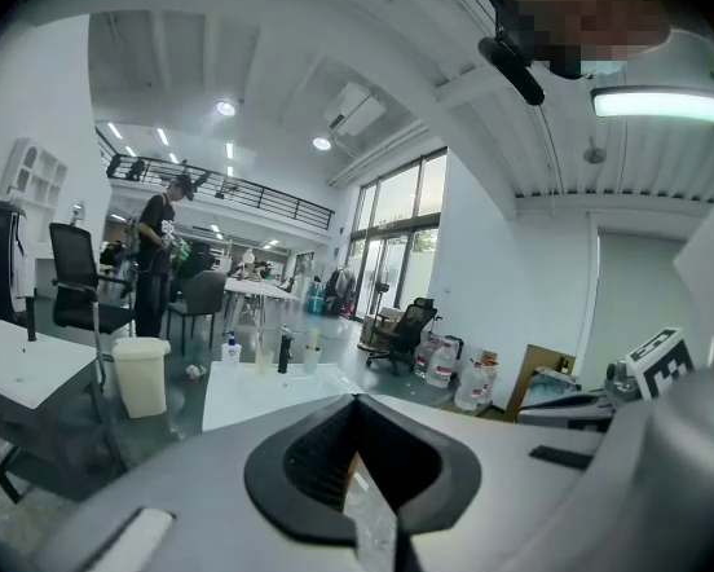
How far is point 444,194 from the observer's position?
10.860ft

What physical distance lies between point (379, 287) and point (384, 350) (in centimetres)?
101.0

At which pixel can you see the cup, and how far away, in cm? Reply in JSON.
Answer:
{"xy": [311, 353], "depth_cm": 84.2}

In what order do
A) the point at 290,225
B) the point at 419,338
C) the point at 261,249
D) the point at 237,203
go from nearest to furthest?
1. the point at 419,338
2. the point at 237,203
3. the point at 290,225
4. the point at 261,249

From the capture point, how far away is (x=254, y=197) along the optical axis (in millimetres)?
5649

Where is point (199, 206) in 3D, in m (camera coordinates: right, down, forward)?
(-4.532, -2.396, 4.584)

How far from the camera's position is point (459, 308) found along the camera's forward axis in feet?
9.05

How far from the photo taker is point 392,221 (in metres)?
4.68

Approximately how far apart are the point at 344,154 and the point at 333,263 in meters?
3.78

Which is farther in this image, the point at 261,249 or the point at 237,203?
the point at 261,249

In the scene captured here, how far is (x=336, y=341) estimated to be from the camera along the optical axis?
3.11m

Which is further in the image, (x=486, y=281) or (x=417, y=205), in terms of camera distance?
(x=417, y=205)

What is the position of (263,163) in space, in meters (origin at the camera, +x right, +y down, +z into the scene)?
(-3.041, -4.082, 5.554)

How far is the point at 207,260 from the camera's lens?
8.471 feet

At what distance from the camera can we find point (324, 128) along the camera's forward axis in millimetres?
4966

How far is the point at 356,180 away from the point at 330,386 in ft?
21.71

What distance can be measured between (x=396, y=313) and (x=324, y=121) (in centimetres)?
559.1

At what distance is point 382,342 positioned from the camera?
3.33m
